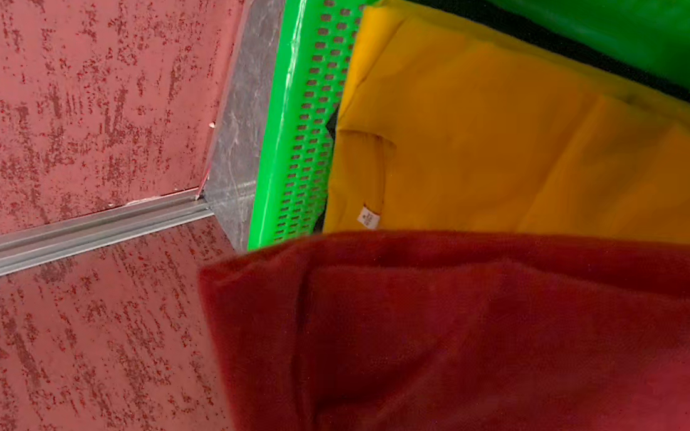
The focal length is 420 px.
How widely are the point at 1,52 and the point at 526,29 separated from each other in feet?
1.374

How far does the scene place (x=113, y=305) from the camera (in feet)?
1.796

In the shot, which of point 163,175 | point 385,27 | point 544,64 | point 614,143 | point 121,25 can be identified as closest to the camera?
point 614,143

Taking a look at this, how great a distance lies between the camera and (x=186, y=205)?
2.188ft

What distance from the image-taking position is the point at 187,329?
22.67 inches

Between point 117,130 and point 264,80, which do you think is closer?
point 264,80

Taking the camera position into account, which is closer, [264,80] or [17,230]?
[264,80]

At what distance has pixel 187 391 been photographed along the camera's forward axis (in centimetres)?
52.4

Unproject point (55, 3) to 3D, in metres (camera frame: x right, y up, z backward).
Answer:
(-0.252, 0.170, -0.364)

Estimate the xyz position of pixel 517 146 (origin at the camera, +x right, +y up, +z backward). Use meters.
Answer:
(0.090, 0.032, -0.237)

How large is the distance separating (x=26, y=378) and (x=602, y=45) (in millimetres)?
609

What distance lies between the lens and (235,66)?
1.638 ft

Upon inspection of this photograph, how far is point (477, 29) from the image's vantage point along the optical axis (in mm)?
251

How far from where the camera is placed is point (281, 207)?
0.338m

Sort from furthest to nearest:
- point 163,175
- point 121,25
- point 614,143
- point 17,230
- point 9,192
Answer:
point 163,175, point 17,230, point 9,192, point 121,25, point 614,143

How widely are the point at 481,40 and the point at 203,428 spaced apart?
0.502m

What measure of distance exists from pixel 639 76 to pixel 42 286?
0.637 meters

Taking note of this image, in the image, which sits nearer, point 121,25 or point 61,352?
point 121,25

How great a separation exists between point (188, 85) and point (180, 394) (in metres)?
0.369

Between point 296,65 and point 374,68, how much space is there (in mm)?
49

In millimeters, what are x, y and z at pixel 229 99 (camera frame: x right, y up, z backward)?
(-144, 130, -523)

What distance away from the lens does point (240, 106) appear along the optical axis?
0.505 meters

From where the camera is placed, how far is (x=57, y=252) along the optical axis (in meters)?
0.545
